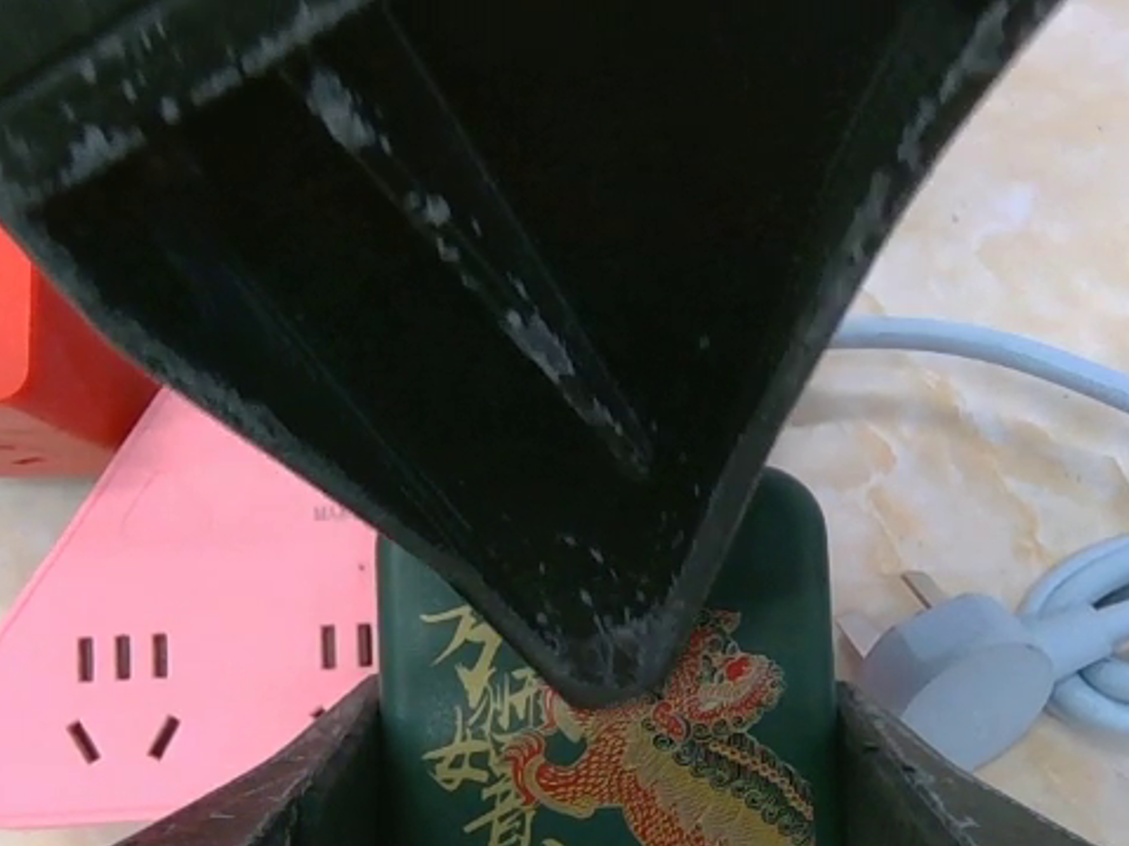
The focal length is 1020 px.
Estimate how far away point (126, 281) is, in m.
0.066
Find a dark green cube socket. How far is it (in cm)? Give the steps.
Location: (604, 748)
Opposite edges: (384, 719), (835, 687)
Apparent size = √((835 - 384)² + (719 - 687)²) = 452 px
Actual size ≈ 5.5 cm
Distance from the camera = focal length × actual size / apparent size = 1020 × 5.5 / 452 = 12.4 cm
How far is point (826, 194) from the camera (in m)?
0.072
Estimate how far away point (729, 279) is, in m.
0.077
